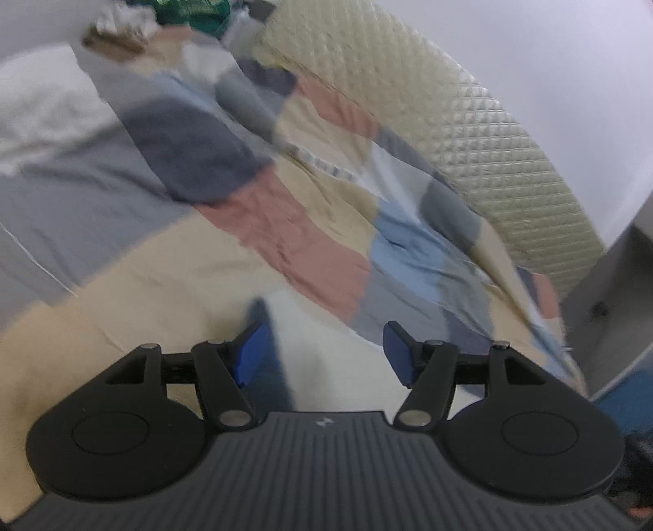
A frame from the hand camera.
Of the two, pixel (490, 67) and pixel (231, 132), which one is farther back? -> pixel (490, 67)
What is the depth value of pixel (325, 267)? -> 41.5 cm
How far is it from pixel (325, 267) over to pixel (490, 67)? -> 108.3 cm
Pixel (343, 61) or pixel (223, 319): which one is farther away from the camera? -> pixel (343, 61)
